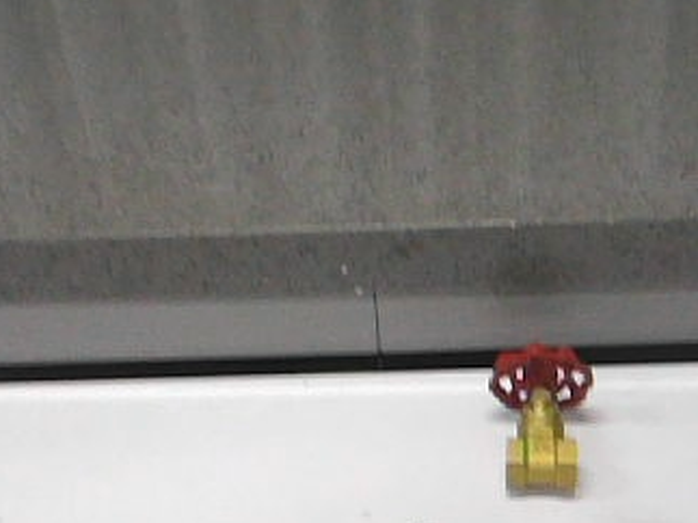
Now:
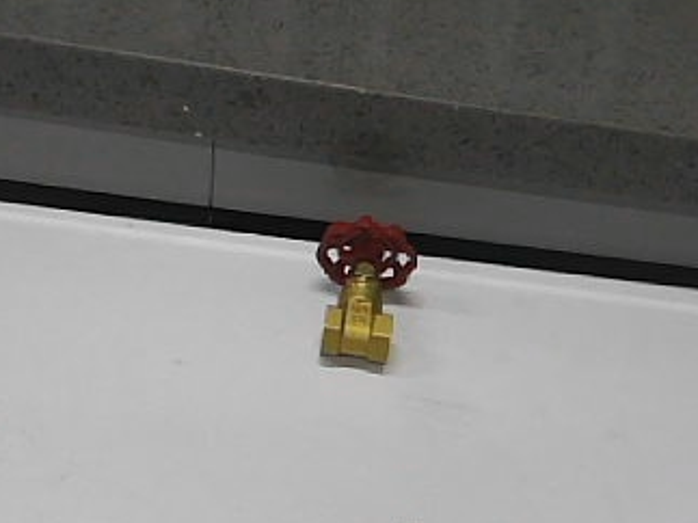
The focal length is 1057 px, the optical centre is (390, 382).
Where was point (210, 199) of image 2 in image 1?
[379, 347]
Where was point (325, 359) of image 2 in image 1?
[512, 492]
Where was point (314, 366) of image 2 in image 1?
[501, 500]
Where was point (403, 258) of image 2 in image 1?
[578, 377]
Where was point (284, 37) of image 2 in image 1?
[428, 183]
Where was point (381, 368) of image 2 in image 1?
[571, 494]
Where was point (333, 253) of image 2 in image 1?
[507, 383]
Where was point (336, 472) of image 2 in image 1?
out of view
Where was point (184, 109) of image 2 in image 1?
[343, 268]
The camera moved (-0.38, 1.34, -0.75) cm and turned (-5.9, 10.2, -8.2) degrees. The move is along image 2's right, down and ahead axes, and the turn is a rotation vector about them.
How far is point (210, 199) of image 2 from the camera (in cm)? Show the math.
Match in image 1: (379, 347)
Lens distortion: small
Without the rotation = (379, 347) rotated by (5.9, -10.2, 8.2) degrees = (201, 221)
Parallax in y = 221 - 199 = 22 px
Pixels from centre = 221 - 382 = -161 px
Depth = (focal length * move down - pixels from centre * move ahead) / parallax = (1057 * 1.34 - (-161) * (-0.75)) / 22 = (1416.38 - 120.75) / 22 = 1295.63 / 22 = 58.9 cm
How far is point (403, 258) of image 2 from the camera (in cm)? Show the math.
Match in image 1: (578, 377)
Lens distortion: small
Without the rotation = (578, 377) rotated by (5.9, -10.2, 8.2) degrees = (395, 282)
Parallax in y = 282 - 258 = 24 px
Pixels from centre = 282 - 382 = -100 px
Depth = (focal length * move down - pixels from centre * move ahead) / parallax = (1057 * 1.34 - (-100) * (-0.75)) / 24 = (1416.38 - 75) / 24 = 1341.38 / 24 = 55.9 cm
